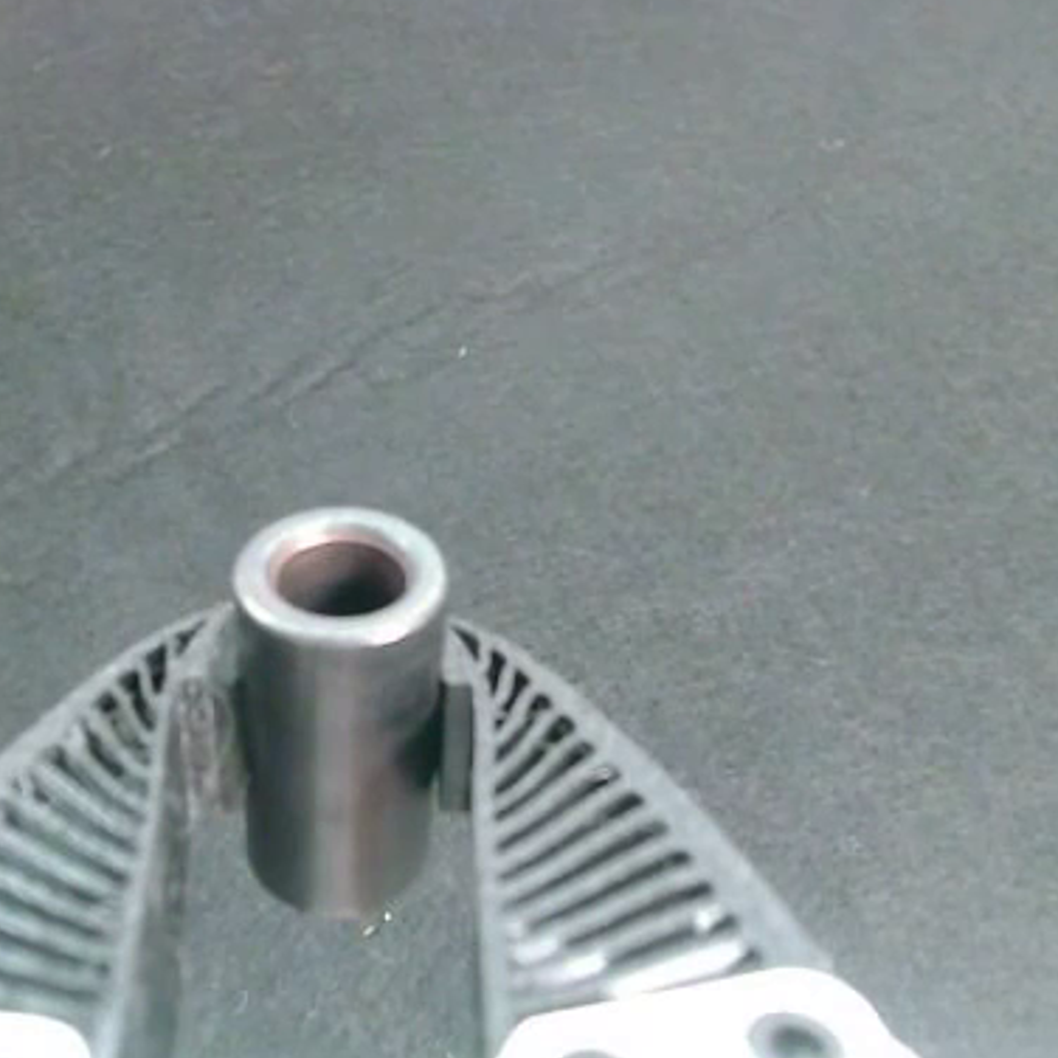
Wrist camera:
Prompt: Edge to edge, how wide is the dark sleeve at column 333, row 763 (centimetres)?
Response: 1.9

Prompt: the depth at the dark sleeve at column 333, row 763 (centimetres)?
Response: 11.6

